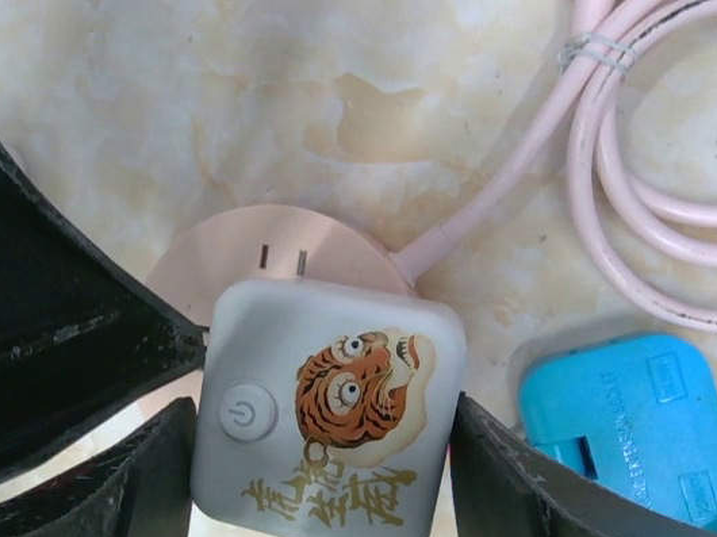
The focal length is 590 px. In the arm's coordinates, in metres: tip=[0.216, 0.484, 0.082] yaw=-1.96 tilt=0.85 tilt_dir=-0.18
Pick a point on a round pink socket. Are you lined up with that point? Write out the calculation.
Round pink socket: pixel (236, 257)
Going straight down, the gripper lands at: (327, 409)
Offset right in the picture ≈ -0.040 m
Offset up in the picture ≈ 0.041 m
Picture right, in the arm's axes = (cos(yaw), sin(yaw)) = (cos(-1.96), sin(-1.96)) = (-0.379, -0.925)
Picture up, in the arm's axes = (-sin(yaw), cos(yaw)) = (0.925, -0.379)
Move = offset right × picture right + offset up × picture up = -0.040 × (-0.379, -0.925) + 0.041 × (0.925, -0.379) = (0.053, 0.021) m
Target = tip + move = (0.216, 0.484) + (0.053, 0.021) = (0.269, 0.505) m
Distance to move = √(0.053² + 0.021²) = 0.057 m
Lined up (within 0.02 m)? 0.057 ≥ 0.02, so no
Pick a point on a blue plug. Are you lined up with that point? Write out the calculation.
Blue plug: pixel (635, 426)
Going straight down, the gripper lands at: (327, 409)
Offset right in the picture ≈ 0.084 m
Offset up in the picture ≈ -0.011 m
Picture right, in the arm's axes = (cos(yaw), sin(yaw)) = (cos(-1.96), sin(-1.96)) = (-0.379, -0.925)
Picture up, in the arm's axes = (-sin(yaw), cos(yaw)) = (0.925, -0.379)
Move = offset right × picture right + offset up × picture up = 0.084 × (-0.379, -0.925) + (-0.011) × (0.925, -0.379) = (-0.042, -0.074) m
Target = tip + move = (0.216, 0.484) + (-0.042, -0.074) = (0.174, 0.410) m
Distance to move = √((-0.042)² + (-0.074)²) = 0.085 m
Lined up (within 0.02 m)? 0.085 ≥ 0.02, so no
